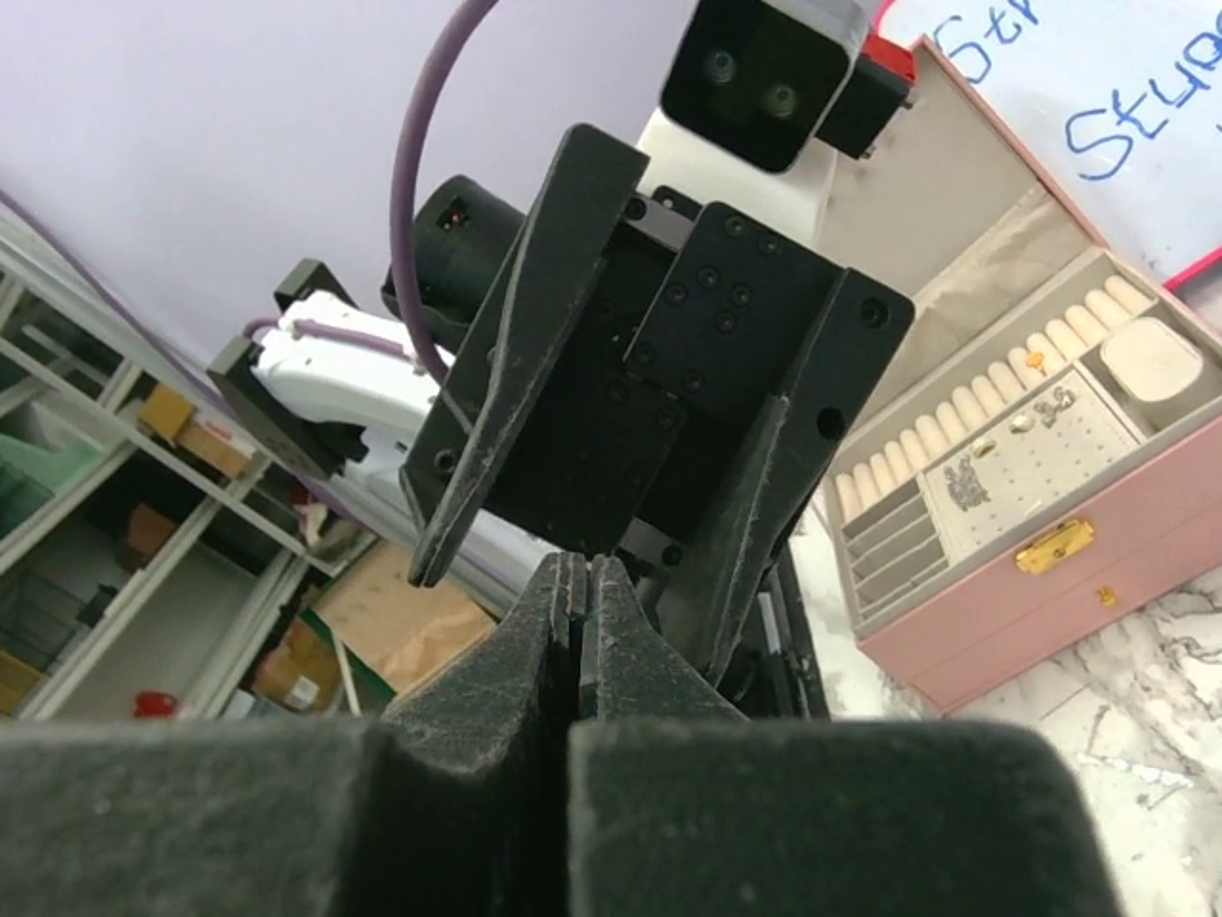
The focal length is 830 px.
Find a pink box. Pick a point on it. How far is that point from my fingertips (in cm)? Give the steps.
Where the fingertips would meet: at (590, 569), depth ~ 14.9 cm
Pink box: at (1077, 453), depth ~ 41.6 cm
Forward = object depth - fingertip depth = 41.6 - 14.9 = 26.7 cm
Right of the fingertips ~ 23.7 cm
Down from the fingertips ~ -2.4 cm
Total distance = sqrt(forward**2 + right**2 + down**2) = sqrt(26.7**2 + 23.7**2 + (-2.4)**2) = 35.8 cm
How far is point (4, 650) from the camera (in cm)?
215.4
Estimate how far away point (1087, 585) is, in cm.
41.5
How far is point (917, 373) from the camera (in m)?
0.56
